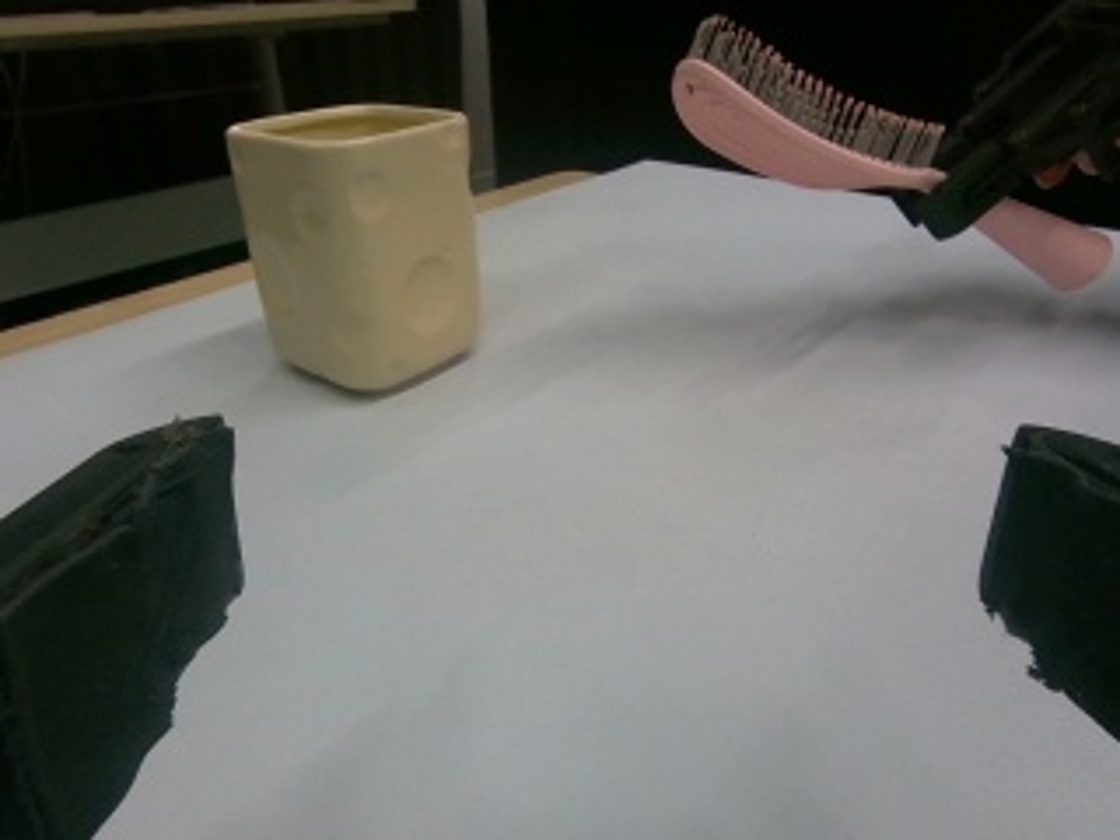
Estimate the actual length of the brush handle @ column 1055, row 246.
59 millimetres
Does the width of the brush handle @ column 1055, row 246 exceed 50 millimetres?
nope
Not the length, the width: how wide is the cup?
96 millimetres
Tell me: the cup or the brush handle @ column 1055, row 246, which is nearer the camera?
the cup
